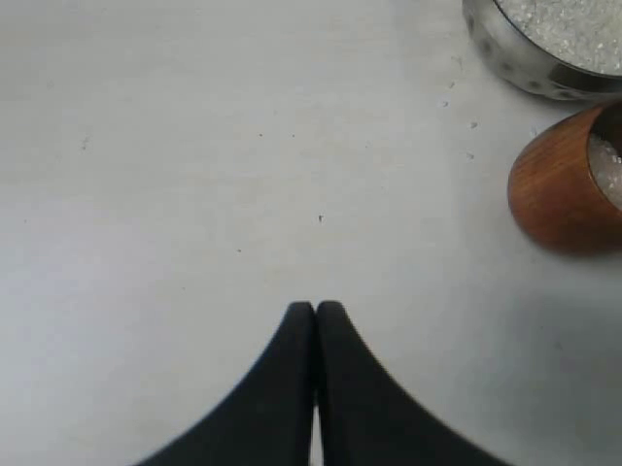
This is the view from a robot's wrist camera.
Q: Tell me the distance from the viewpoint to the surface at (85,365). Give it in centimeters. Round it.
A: about 24 centimeters
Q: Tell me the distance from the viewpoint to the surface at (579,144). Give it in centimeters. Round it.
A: about 22 centimeters
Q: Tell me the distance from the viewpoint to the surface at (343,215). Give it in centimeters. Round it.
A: about 28 centimeters
